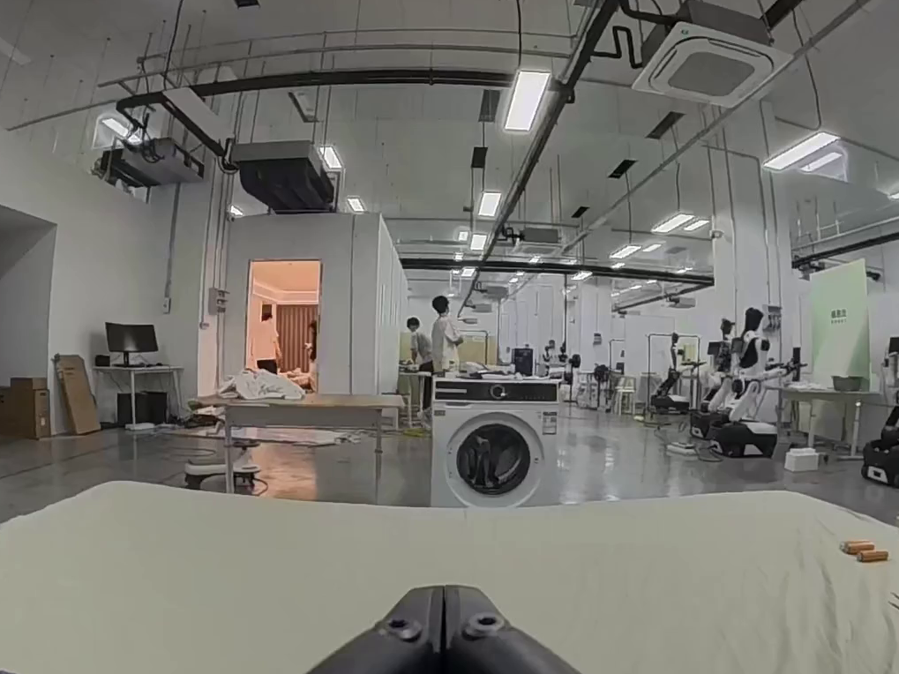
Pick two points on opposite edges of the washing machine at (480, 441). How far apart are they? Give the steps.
True size ≈ 54.4 cm
Edge pixels: (432, 440), (548, 443)
Apparent size = √((548 - 432)² + (443 - 440)²) = 116 px
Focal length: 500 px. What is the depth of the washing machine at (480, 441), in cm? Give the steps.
Depth = focal length · true size / apparent size = 500 · 54.4 / 116 = 234.5 cm
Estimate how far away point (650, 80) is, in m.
3.466
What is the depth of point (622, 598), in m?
0.704
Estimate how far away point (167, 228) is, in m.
6.293
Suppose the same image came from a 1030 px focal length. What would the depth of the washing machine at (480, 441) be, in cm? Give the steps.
Depth = focal length · true size / apparent size = 1030 · 54.4 / 116 = 483.0 cm
